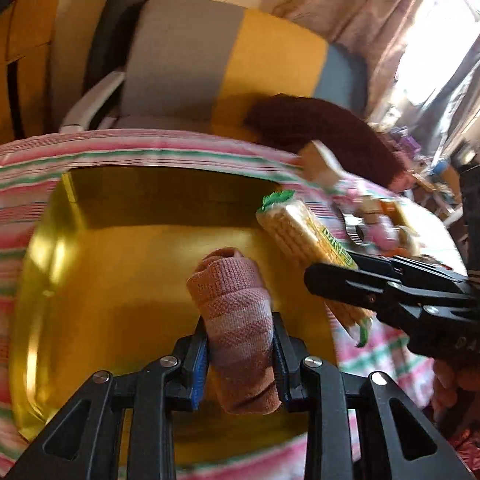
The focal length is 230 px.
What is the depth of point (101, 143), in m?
0.296
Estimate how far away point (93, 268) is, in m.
0.201
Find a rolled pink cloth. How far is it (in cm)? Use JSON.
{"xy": [235, 325], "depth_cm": 9.7}
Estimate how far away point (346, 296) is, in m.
0.111
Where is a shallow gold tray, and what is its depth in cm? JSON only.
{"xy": [104, 280], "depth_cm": 20.0}
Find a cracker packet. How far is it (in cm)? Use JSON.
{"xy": [303, 236], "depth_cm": 12.7}
